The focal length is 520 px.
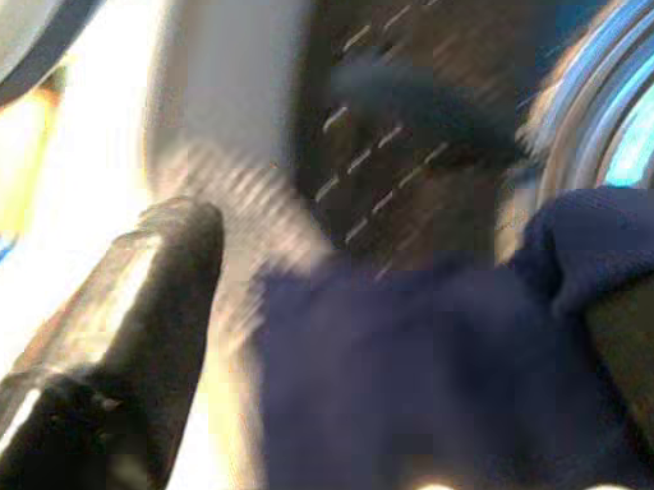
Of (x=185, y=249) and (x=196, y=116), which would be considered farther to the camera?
(x=196, y=116)

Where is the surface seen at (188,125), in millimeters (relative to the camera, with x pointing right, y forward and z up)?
(-65, 244, 56)

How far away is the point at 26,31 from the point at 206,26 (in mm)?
84

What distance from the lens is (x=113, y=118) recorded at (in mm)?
250

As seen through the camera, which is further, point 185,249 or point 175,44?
point 175,44

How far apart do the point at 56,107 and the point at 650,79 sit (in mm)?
567

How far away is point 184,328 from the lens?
0.074 meters

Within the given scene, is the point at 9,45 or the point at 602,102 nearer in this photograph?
the point at 9,45

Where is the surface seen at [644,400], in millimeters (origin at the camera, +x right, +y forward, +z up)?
(46, 74, -23)

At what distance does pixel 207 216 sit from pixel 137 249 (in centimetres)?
2.2

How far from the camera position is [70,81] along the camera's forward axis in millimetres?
260

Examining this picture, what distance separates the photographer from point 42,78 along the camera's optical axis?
26.8 cm

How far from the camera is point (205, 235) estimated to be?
0.087m

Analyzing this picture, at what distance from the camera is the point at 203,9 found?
23.6cm

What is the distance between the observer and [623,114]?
0.551 m

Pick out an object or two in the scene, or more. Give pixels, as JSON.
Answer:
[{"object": "dark blue garment", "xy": [429, 370]}]

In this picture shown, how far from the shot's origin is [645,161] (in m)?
0.554

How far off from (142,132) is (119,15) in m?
0.064
